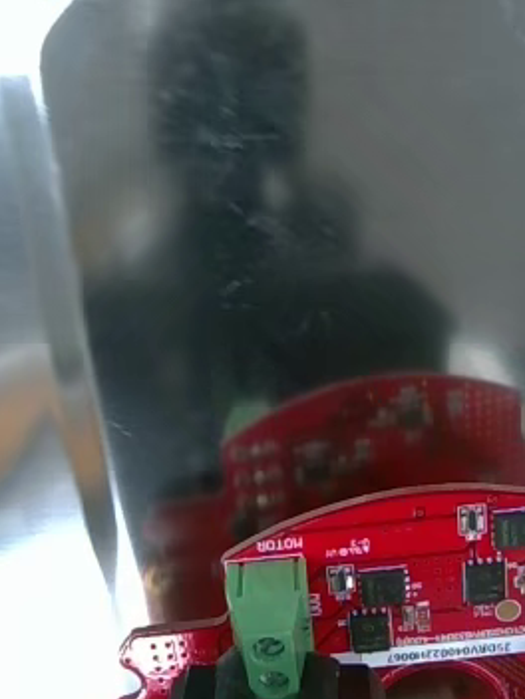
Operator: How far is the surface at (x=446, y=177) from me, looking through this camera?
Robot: 10.6 cm
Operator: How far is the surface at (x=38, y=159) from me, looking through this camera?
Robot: 10.3 cm
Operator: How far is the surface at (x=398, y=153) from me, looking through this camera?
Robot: 10.5 cm
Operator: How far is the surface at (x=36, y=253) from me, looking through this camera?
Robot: 10.8 cm
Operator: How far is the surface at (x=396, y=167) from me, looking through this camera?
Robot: 10.5 cm
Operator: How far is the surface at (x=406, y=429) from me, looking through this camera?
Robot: 11.9 cm
